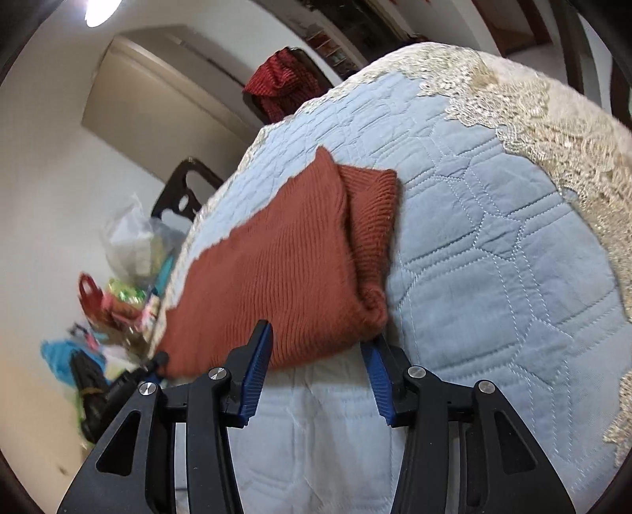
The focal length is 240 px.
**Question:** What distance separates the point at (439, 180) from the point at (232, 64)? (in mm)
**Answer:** around 1774 mm

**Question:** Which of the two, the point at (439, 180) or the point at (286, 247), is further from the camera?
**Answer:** the point at (286, 247)

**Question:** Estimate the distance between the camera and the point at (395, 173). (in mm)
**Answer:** around 152 mm

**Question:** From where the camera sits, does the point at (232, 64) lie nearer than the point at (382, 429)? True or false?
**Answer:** false

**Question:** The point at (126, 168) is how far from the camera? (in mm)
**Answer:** around 994 mm

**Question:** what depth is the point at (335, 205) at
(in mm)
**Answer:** around 165 mm

